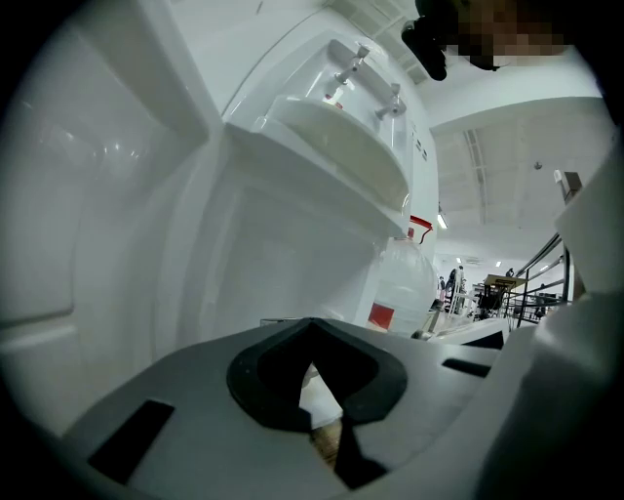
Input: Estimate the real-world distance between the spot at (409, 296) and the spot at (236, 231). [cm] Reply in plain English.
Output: distance from the spot at (409, 296) to the spot at (236, 231) is roughly 43.7 cm
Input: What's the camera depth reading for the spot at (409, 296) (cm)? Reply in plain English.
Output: The distance between the lens and the spot at (409, 296) is 35.2 cm.
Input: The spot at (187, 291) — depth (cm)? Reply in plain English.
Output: The range from the camera to the spot at (187, 291) is 11.6 cm.
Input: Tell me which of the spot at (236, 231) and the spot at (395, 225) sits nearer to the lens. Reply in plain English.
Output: Of the spot at (236, 231) and the spot at (395, 225), the one in front from the camera's view is the spot at (236, 231).
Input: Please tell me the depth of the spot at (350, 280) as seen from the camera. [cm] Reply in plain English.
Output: The spot at (350, 280) has a depth from the camera of 26.4 cm.
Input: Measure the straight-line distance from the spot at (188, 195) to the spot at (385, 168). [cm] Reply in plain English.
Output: A straight line from the spot at (188, 195) to the spot at (385, 168) would be 19.8 cm long.
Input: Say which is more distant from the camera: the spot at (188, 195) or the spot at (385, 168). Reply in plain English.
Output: Seen from the camera, of the spot at (188, 195) and the spot at (385, 168) the further one is the spot at (385, 168).
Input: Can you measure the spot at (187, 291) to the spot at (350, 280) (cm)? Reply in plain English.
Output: Between the spot at (187, 291) and the spot at (350, 280), the distance is 24.4 cm.
